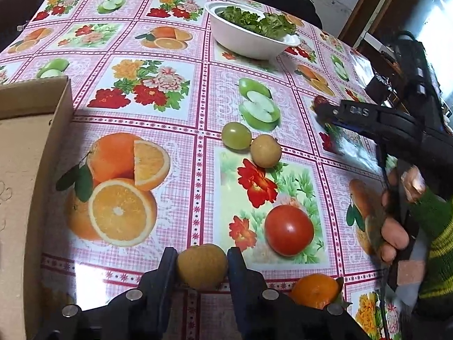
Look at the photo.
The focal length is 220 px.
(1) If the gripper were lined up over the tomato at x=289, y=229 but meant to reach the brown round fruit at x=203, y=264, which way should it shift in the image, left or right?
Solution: left
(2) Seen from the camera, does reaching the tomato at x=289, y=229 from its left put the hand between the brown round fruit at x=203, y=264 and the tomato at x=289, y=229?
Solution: yes
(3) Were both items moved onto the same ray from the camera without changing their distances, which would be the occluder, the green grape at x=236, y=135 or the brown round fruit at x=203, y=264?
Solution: the brown round fruit
